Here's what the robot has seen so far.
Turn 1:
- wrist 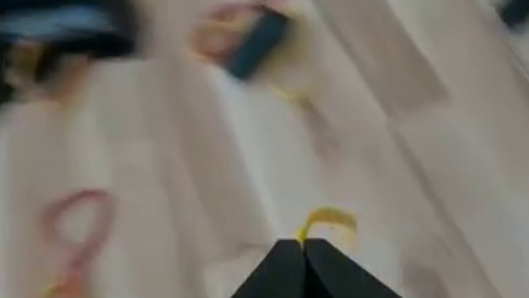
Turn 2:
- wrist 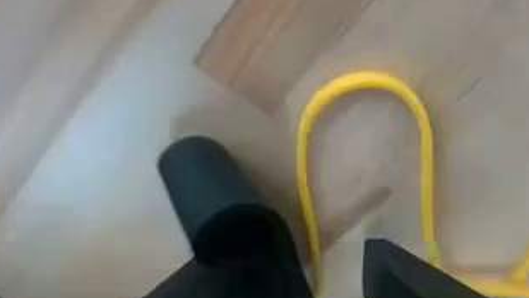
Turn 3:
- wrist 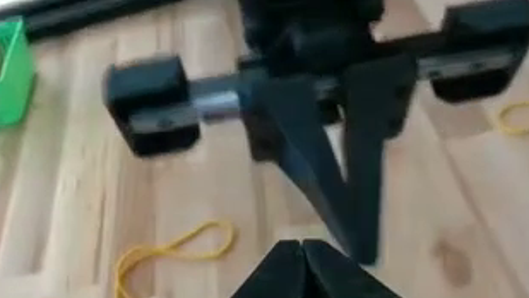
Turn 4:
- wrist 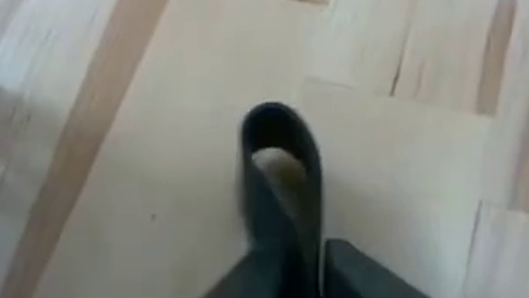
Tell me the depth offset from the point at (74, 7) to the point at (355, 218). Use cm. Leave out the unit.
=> -3.6
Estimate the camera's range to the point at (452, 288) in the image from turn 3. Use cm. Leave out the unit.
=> 33.4
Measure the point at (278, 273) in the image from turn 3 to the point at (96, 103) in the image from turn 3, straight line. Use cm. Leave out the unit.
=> 48.8
